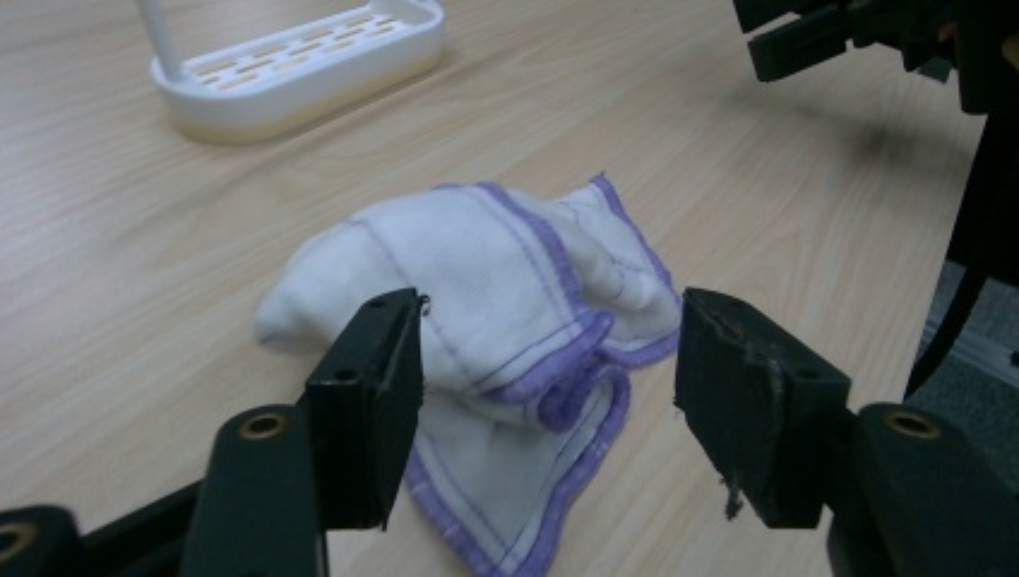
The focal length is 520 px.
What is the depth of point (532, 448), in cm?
16.0
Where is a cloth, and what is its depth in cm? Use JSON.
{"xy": [539, 272], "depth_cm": 14.5}
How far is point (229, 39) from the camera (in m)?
0.313
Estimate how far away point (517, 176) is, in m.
0.256
